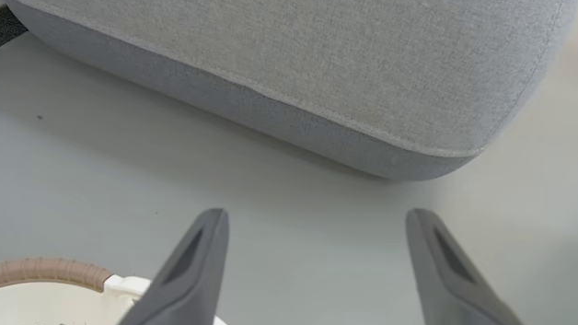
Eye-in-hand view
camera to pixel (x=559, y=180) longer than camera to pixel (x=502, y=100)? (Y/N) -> Y
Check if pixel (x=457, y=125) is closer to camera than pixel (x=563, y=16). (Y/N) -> N
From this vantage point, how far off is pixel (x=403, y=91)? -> Around 36 cm.
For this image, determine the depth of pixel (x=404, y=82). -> Depth: 35 cm.
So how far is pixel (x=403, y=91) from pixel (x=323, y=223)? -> approx 16 cm
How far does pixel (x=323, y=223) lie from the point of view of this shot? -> I'd say 46 cm.
